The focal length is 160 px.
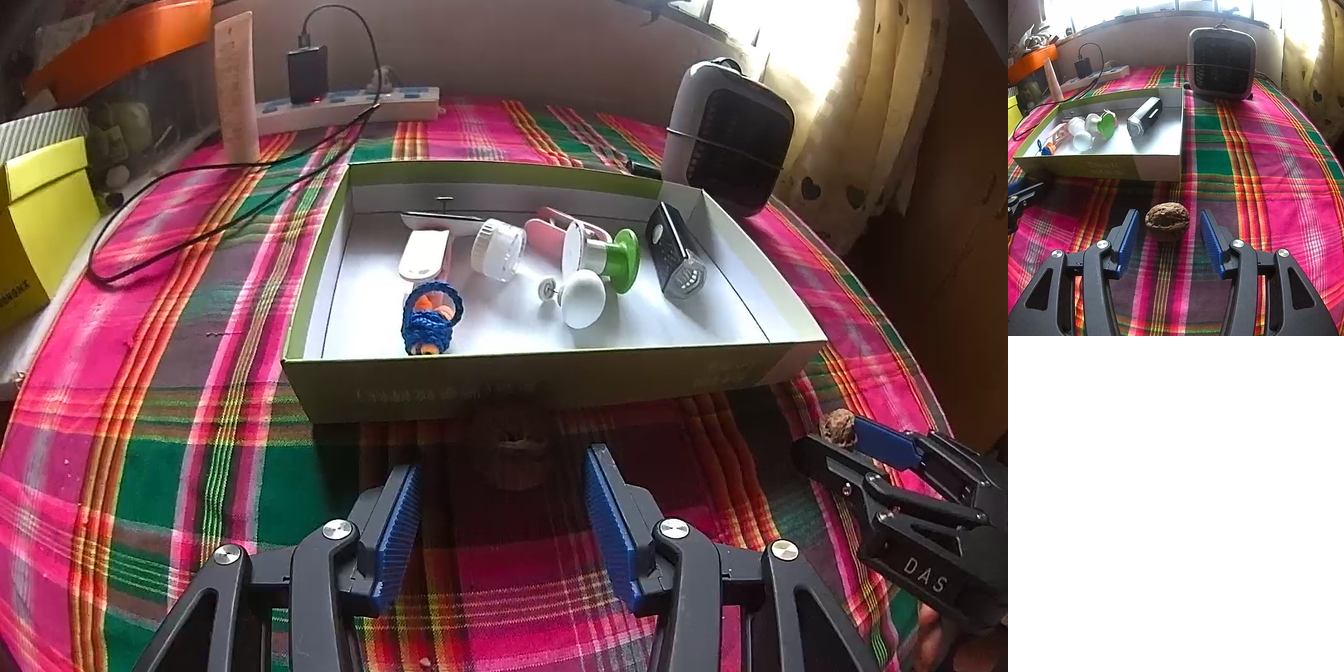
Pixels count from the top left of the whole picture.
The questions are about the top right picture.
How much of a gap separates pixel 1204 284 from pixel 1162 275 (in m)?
0.032

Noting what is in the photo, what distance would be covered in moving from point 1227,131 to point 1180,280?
17.8 cm

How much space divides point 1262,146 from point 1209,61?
15.9 cm

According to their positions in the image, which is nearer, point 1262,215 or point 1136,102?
point 1262,215

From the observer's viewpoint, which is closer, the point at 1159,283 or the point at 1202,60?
the point at 1159,283

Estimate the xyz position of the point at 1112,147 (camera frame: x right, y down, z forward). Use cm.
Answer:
(-7.7, -2.5, 18.4)

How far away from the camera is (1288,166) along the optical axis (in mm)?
158

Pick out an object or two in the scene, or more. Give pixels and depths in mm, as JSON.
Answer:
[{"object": "grey fan heater", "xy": [1221, 65], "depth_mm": 212}, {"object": "box", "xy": [1097, 165], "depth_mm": 137}]

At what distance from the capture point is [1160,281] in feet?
0.304

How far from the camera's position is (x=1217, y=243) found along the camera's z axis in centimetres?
7.7

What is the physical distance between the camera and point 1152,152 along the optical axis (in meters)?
0.175

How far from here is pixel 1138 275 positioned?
0.313 feet

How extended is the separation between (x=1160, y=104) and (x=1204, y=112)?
0.067 m

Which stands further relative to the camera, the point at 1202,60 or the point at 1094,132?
the point at 1202,60

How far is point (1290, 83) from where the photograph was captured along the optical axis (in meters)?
0.462

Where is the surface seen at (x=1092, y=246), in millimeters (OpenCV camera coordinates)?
(-43, 41, 68)

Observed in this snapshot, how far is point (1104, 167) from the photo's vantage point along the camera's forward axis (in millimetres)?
139

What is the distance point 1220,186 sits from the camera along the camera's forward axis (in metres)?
0.145
